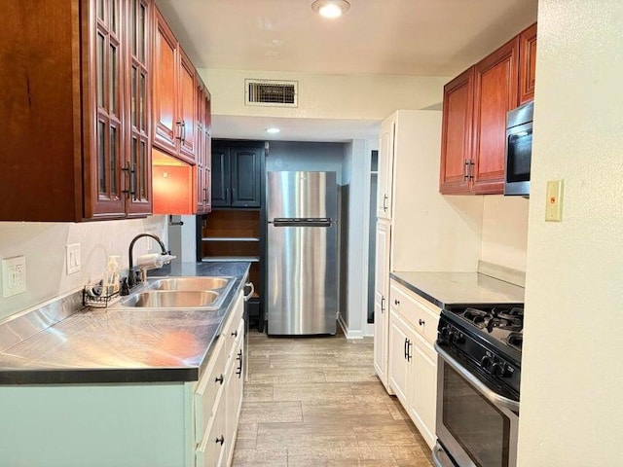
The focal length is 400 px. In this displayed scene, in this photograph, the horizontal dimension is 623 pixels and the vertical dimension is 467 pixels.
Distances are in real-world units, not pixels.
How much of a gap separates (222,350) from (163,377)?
56 centimetres

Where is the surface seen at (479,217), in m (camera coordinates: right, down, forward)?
(1.24, -0.12, 2.94)

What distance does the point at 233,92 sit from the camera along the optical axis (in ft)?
9.89

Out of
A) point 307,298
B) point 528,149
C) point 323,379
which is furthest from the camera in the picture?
point 307,298

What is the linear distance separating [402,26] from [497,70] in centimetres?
58

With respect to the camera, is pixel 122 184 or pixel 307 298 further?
pixel 307 298

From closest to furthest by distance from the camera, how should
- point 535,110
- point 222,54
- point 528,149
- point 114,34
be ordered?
point 535,110, point 114,34, point 528,149, point 222,54

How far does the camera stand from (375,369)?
132 inches

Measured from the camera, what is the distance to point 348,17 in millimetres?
2170

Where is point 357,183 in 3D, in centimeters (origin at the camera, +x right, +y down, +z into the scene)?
(48, -52, 418)

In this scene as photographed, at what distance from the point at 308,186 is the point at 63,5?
10.4 feet

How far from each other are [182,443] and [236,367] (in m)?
1.10

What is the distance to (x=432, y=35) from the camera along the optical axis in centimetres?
240

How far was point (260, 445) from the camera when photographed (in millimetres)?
2320

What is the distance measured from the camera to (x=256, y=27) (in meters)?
2.31

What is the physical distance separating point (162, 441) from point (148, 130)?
113 centimetres

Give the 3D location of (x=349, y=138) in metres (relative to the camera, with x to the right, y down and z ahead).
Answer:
(0.40, -0.98, 4.13)

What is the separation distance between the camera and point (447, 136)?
2.74 metres

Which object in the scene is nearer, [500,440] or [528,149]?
[500,440]

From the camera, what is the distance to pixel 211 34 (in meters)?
2.41

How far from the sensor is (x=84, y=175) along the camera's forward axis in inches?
43.4

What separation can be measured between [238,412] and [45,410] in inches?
58.3
